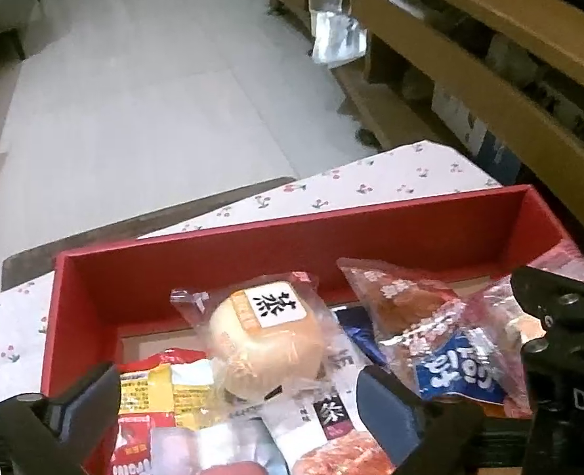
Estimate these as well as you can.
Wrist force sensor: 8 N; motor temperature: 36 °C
### How distant is the point @ (224, 468) from point (37, 4)? Give it in cm.
About 233.0 cm.

### which one is more distant point (255, 378) or the long red box @ (178, 271)
That's the long red box @ (178, 271).

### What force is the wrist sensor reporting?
8 N

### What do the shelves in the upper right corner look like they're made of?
Wood

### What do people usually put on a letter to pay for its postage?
A stamp

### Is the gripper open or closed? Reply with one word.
Open

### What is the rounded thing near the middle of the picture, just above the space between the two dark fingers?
It is a round, light orange-brown item wrapped in clear plastic, with a small label on top.

### Which sits closer to the camera, the point @ (224, 468) or point (405, 141), in this frame?
Should be the point @ (224, 468).

